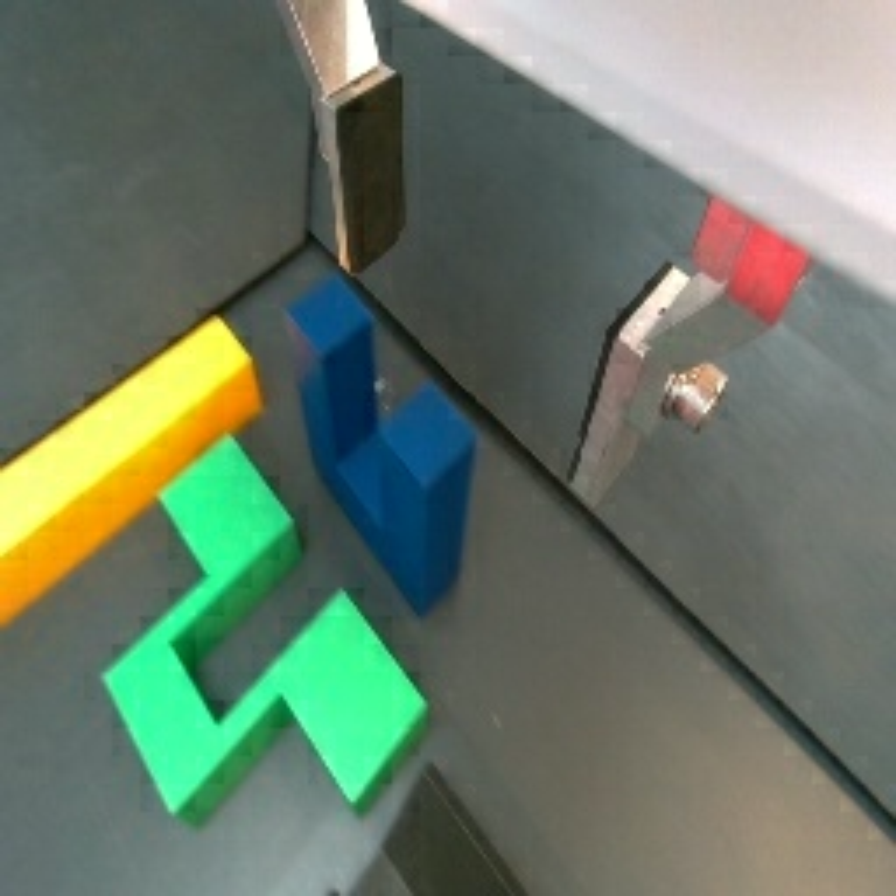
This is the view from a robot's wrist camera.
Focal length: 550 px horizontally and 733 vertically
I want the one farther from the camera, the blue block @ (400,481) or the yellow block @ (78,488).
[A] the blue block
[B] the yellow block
B
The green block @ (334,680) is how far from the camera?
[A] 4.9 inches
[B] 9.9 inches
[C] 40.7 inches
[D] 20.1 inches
B
